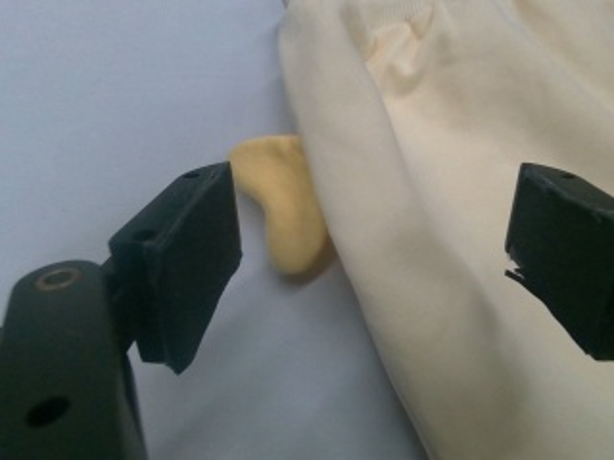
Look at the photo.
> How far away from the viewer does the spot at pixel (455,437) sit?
10.7 cm
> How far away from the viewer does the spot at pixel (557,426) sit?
11.0 cm
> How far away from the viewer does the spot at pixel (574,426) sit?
11.0 cm
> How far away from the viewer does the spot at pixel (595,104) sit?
15.2 cm
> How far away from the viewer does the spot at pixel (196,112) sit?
16.1 cm
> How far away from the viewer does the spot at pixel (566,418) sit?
11.1 cm
